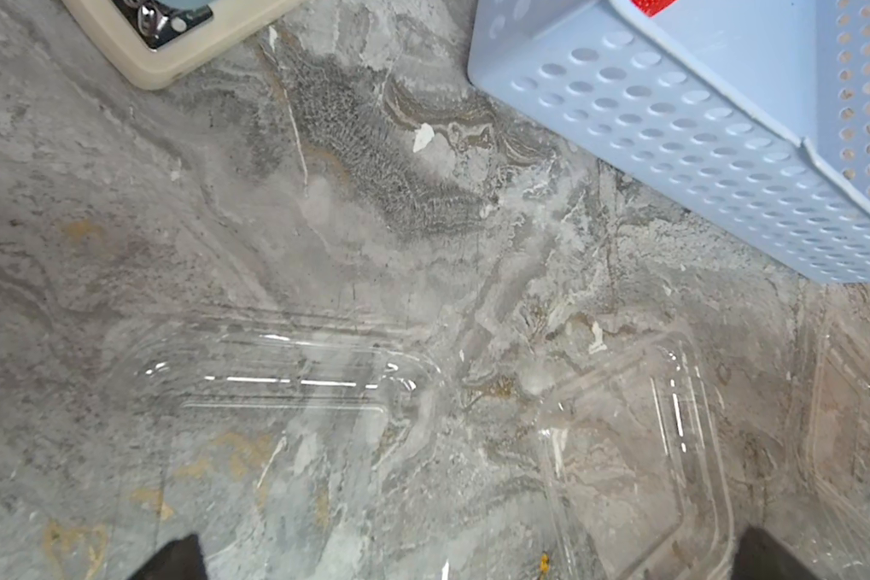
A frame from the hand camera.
shift to point the fingers at the container at (728, 96): right by 8.9 centimeters, then up by 3.8 centimeters
gripper advance to level with the container at (728, 96): 13.1 centimeters
